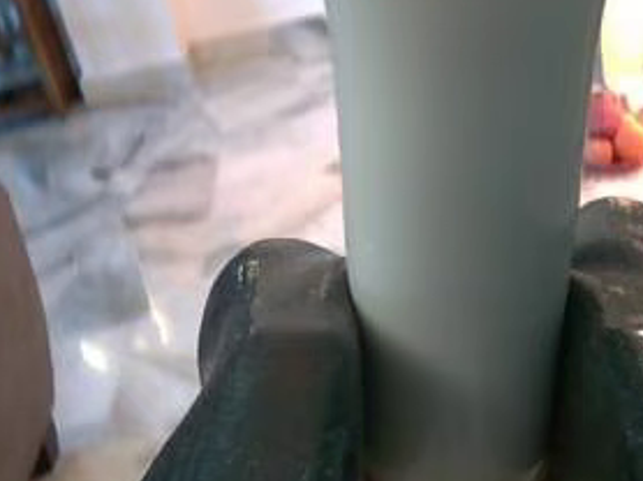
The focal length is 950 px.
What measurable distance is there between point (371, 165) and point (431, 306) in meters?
0.013

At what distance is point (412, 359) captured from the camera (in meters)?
0.079

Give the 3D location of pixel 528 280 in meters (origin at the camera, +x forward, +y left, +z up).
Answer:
(0.078, -0.017, -0.003)

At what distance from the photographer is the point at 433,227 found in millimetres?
77

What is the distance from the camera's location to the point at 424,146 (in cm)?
7.5

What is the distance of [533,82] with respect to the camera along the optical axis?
72mm

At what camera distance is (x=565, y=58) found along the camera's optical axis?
7.3 cm

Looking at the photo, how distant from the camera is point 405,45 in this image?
70 millimetres

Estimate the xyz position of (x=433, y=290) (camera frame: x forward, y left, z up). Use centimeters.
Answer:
(7.7, -0.9, -0.4)

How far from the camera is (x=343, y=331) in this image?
0.076 metres

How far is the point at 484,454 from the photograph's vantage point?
8.5 cm

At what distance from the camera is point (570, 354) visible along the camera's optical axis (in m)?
0.079

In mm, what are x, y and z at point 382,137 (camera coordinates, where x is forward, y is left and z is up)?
(77, -5, 8)
